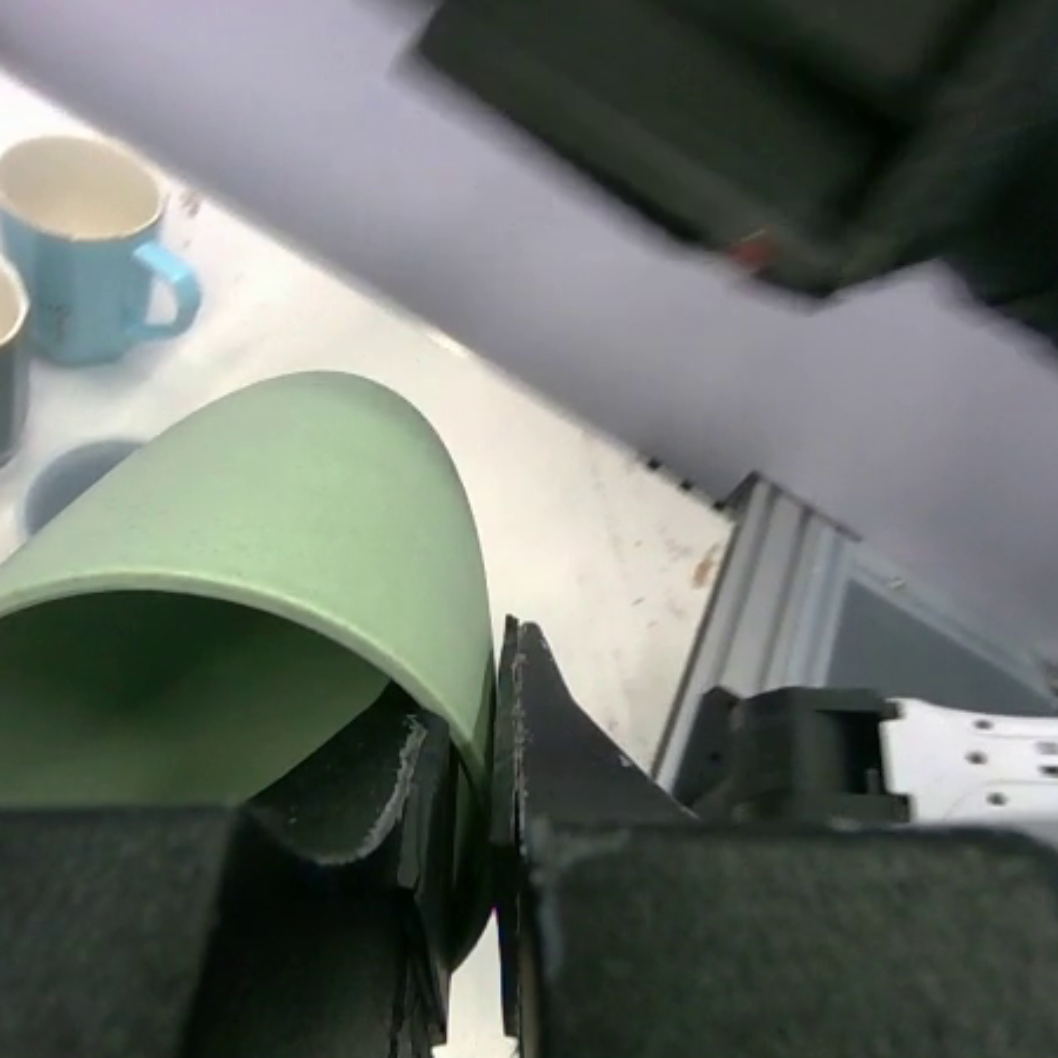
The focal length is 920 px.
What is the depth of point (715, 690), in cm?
58.0
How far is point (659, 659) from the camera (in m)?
0.589
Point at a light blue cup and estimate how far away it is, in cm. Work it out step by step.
Position in the image: (78, 208)
Endpoints: (58, 137), (128, 352)
Apparent size = sqrt((128 - 58)**2 + (352 - 137)**2) = 226 px
True size ~ 12.0 cm
Depth = focal length * true size / apparent size = 920 * 12.0 / 226 = 48.8 cm
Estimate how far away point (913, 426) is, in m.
0.640
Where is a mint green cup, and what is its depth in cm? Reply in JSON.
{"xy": [276, 565], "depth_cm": 10.6}
